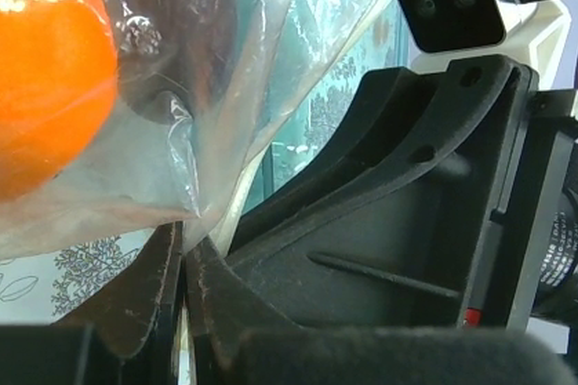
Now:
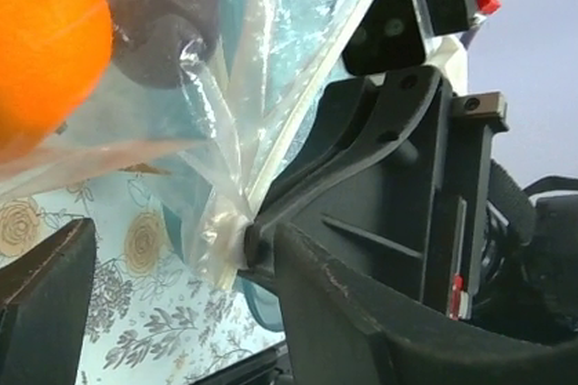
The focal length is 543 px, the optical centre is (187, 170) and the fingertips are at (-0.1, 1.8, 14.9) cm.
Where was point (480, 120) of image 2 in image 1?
[552, 125]
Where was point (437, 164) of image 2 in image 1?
[499, 178]
